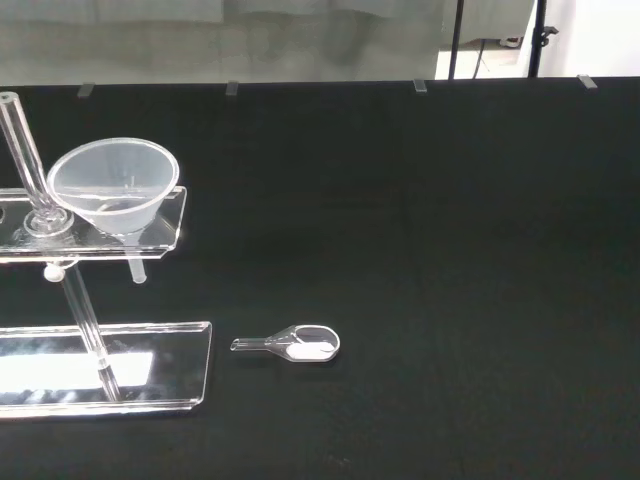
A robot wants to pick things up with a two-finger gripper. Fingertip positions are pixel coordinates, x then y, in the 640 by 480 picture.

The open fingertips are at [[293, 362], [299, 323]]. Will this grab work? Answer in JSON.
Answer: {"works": true}

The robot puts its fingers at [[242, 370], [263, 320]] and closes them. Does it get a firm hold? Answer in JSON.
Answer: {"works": false, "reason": "misses"}

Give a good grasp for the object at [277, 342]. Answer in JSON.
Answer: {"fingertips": [[297, 368], [313, 318]]}

